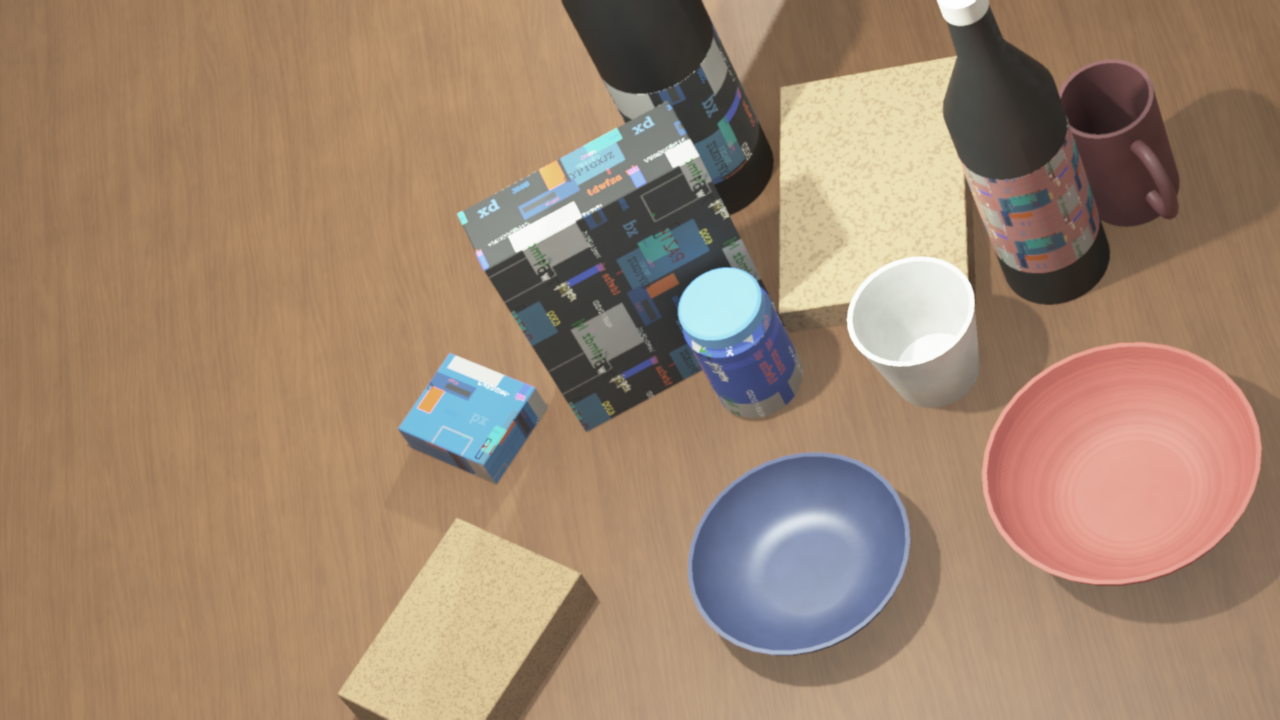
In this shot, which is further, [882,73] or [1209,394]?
[882,73]

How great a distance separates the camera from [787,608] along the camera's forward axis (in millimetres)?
2013

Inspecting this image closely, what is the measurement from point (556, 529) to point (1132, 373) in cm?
41.8

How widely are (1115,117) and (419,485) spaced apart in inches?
22.14

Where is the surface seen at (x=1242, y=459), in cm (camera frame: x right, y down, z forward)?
(39.0, 6.4, 194.1)

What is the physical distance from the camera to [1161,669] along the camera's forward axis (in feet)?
6.25

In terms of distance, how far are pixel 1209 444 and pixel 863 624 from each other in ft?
0.85

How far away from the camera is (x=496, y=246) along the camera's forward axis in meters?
1.99

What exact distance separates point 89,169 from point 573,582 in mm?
656

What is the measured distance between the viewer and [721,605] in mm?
2014

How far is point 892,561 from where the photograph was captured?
1.99 meters

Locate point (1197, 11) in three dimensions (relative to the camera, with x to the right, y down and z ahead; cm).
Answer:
(40.6, -25.4, 218.1)

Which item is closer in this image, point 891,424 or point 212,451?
point 891,424

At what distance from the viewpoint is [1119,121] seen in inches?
82.73

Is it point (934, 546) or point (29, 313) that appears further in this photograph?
point (29, 313)

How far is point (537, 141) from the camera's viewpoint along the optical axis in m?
2.31

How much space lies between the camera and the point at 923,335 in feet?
6.88
